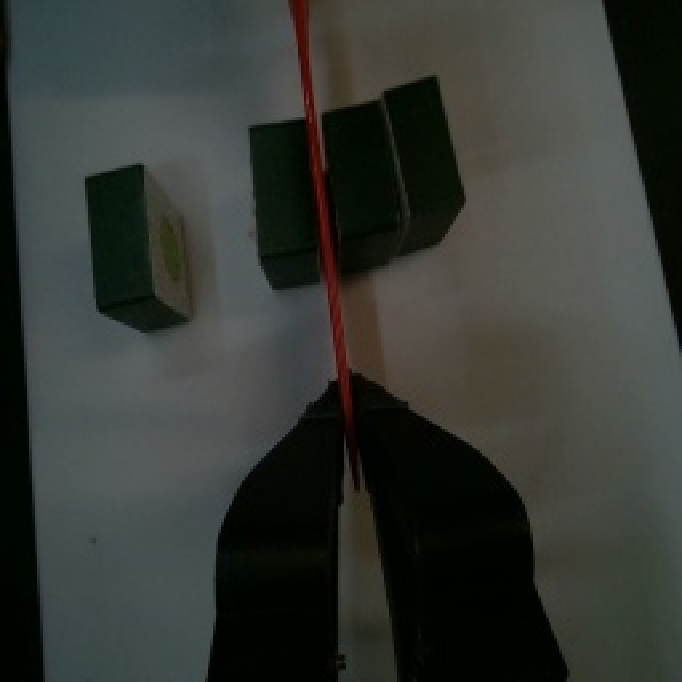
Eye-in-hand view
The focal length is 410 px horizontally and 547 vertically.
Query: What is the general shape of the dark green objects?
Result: Rectangular blocks
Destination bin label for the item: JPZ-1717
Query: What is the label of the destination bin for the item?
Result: JPZ-1717
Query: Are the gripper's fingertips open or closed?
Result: Closed, or nearly so
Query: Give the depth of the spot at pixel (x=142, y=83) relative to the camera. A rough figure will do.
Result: Approximately 7 in.
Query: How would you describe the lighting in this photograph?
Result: The scene is dimly lit, and the image appears dark overall.
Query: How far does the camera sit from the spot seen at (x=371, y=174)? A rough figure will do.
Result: Approximately 5 in.
